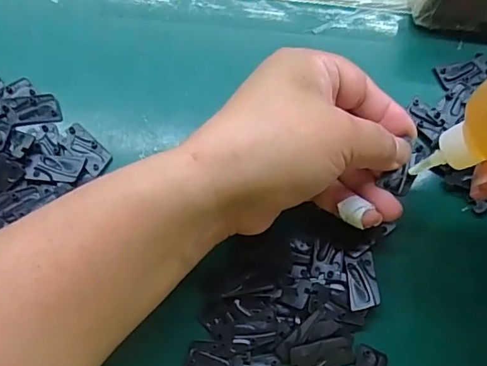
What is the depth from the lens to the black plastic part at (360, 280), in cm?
27.1
